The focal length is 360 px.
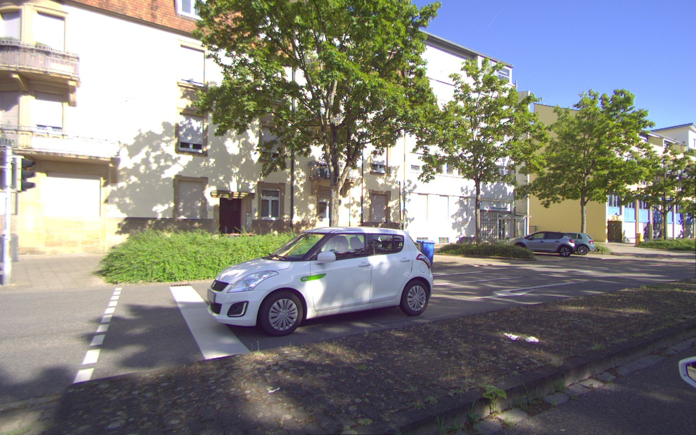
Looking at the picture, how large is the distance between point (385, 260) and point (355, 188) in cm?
1832

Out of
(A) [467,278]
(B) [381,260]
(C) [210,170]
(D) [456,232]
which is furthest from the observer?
(D) [456,232]

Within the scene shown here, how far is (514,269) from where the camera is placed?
1326 centimetres

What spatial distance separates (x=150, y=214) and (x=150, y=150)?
3046 mm

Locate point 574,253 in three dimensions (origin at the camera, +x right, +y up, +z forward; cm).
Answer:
(1403, -201, 2237)

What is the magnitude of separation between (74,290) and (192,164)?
1166cm

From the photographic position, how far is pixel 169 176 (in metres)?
18.4

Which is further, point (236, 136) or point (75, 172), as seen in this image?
point (236, 136)

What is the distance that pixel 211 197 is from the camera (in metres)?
19.5

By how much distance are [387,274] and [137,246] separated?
8387 millimetres

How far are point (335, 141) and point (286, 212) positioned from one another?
6.69 meters

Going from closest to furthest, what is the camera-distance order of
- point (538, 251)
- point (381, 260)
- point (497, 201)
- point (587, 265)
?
1. point (381, 260)
2. point (587, 265)
3. point (538, 251)
4. point (497, 201)

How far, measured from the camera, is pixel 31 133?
1512 cm

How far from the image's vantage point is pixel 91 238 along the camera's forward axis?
16694mm

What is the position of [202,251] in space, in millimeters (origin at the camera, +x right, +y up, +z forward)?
(-4611, -927, 11073)

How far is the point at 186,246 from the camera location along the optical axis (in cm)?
1102

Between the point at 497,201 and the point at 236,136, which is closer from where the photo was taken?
the point at 236,136

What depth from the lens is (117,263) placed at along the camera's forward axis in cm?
989

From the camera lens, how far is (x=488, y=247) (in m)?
20.1

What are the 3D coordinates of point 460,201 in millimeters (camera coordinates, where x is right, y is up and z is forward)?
(9120, 1488, 29731)

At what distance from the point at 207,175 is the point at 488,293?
16142 mm

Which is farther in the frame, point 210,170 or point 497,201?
point 497,201

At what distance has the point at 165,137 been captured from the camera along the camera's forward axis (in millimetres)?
18258
